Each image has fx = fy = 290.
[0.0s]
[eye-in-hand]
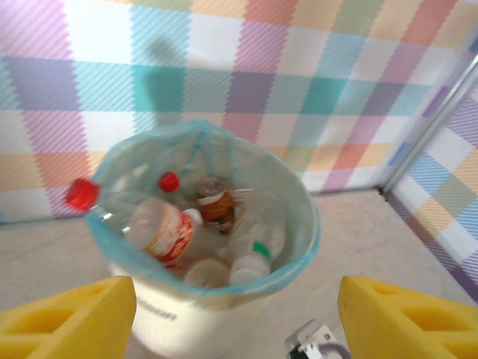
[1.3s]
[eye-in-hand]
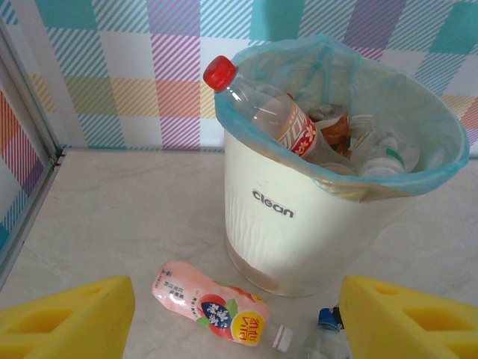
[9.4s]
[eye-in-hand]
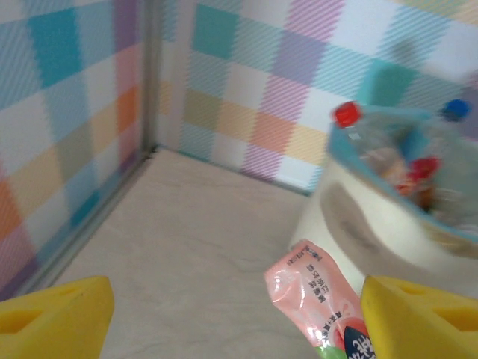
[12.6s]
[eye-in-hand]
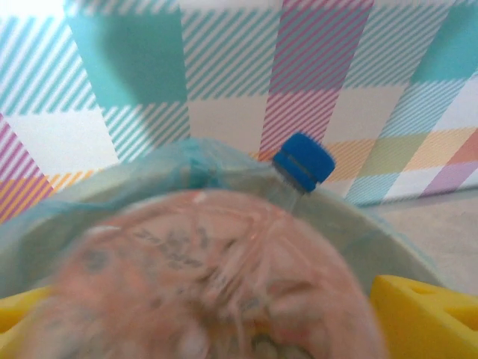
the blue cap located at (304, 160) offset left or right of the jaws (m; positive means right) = +0.037
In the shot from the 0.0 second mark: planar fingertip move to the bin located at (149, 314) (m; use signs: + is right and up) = (-0.095, -0.203)
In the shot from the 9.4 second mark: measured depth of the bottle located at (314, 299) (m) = 0.255
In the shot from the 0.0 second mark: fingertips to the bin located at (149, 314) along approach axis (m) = 0.158
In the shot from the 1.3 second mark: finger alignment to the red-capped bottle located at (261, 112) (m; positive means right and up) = (+0.027, +0.005)
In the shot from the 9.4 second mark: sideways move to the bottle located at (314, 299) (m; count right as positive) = +0.069
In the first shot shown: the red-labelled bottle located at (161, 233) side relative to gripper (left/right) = left
